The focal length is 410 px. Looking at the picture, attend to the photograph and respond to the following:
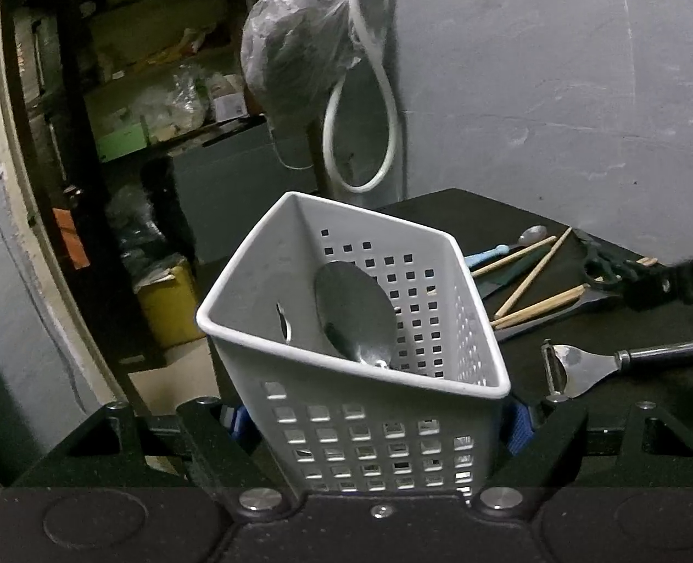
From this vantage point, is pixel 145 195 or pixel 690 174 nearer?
pixel 690 174

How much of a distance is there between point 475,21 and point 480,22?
1.3 centimetres

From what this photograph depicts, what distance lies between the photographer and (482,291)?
1.386 feet

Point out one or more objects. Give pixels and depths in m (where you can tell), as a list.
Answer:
- basket (377, 430): 0.107 m
- large spoon (355, 312)

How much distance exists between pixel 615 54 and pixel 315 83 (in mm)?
537

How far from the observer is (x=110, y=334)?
1.606 meters

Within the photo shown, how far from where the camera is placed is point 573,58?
412 mm

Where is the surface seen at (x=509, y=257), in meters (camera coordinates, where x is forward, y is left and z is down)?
(0.466, -0.196, -0.029)

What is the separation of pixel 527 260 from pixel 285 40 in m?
0.539

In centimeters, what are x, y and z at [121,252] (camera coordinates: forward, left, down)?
(159.5, 98.3, -12.3)

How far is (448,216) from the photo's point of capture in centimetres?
64.7

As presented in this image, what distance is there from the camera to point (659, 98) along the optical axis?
1.064 ft

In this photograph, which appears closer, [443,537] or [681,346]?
[443,537]

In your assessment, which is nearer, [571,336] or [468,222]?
[571,336]

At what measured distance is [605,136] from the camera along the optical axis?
419 millimetres

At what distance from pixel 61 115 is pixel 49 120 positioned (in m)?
0.056

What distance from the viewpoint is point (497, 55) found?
533 mm

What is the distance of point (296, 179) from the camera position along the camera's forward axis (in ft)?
4.166
